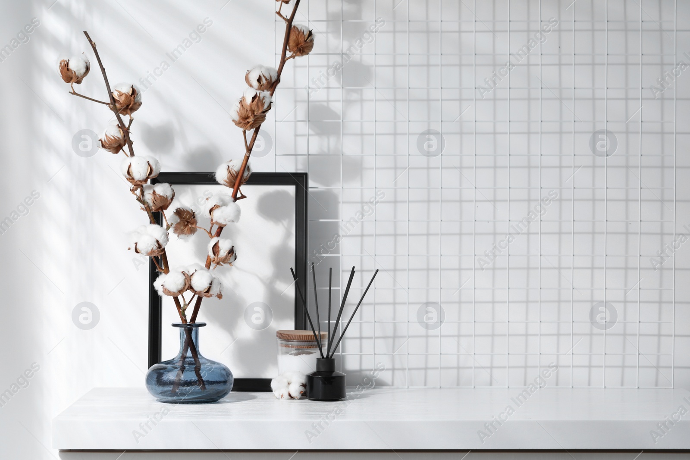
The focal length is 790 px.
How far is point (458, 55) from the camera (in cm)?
163.0
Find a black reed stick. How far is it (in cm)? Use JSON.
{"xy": [306, 311], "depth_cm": 152.3}
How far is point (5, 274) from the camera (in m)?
1.62
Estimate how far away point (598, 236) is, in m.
1.62
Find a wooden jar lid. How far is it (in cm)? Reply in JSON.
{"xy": [299, 334], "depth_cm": 150.6}
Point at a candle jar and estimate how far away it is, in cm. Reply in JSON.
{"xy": [298, 350], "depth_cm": 151.1}
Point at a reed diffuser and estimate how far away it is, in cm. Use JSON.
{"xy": [327, 362], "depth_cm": 148.3}
